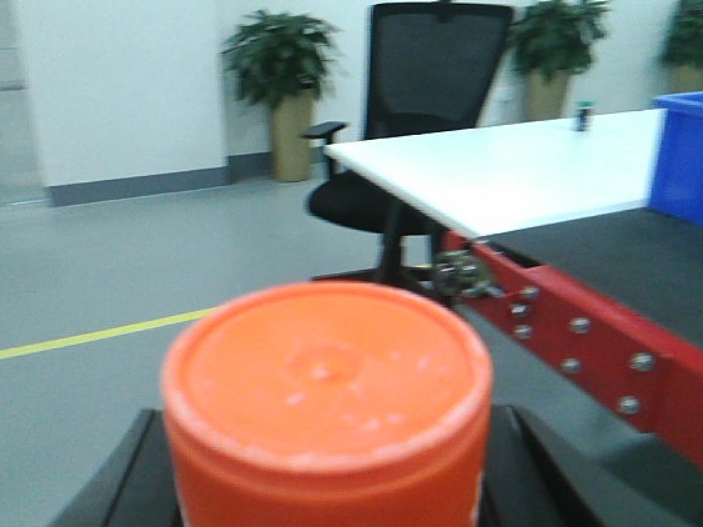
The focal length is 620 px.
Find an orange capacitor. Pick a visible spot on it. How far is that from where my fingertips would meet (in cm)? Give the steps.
Where the fingertips would meet: at (323, 433), depth ≈ 12.0 cm
Orange capacitor: at (326, 423), depth ≈ 7.7 cm
Ahead = object depth - fingertip depth = 7.7 - 12.0 = -4.3 cm
Right of the fingertips ≈ 0.0 cm
Down from the fingertips ≈ -1.2 cm
Distance = sqrt(ahead^2 + right^2 + down^2) = sqrt((-4.3)^2 + 0.0^2 + (-1.2)^2) = 4.5 cm
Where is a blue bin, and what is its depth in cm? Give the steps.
Pixel: (689, 156)
Edge pixels: (685, 94), (685, 220)
Size in the image = 220 - 94 = 126 px
True size ≈ 18.7 cm
Depth = focal length * true size / size in the image = 620 * 18.7 / 126 = 92.0 cm
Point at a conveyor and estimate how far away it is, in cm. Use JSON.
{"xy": [598, 311], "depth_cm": 71.9}
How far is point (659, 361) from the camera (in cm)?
63.7
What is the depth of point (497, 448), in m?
0.10
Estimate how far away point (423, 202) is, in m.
1.22
